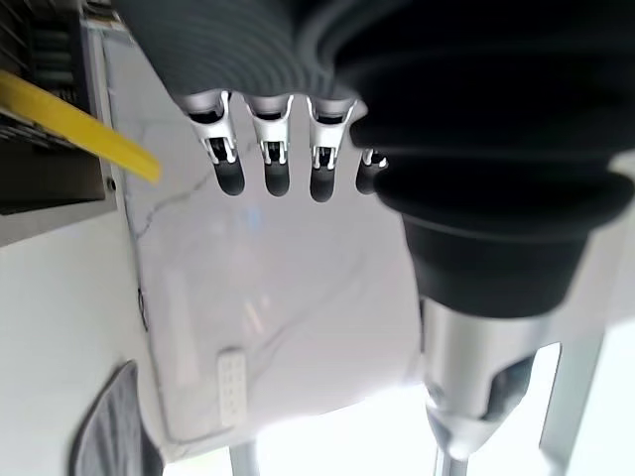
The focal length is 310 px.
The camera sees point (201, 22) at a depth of 65 mm.
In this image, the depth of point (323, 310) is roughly 885 mm.
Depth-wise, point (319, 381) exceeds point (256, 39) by 871 mm.
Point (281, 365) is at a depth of 880 mm.
